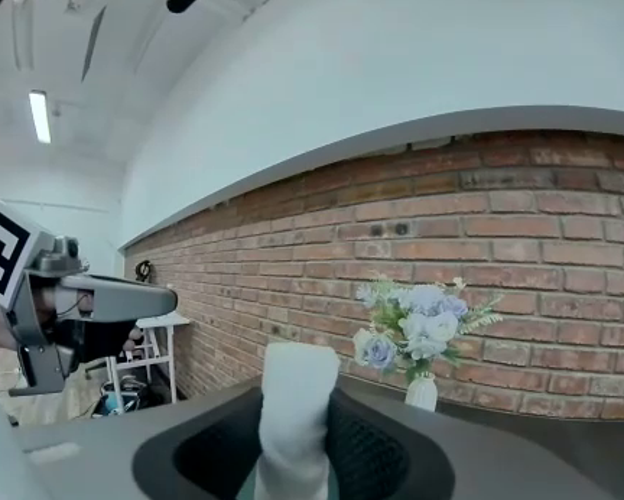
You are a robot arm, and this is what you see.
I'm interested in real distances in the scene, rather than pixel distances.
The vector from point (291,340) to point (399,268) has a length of 0.450 m.
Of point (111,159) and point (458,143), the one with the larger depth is point (111,159).
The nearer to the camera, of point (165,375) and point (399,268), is point (399,268).
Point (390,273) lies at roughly 0.568 m from the camera.
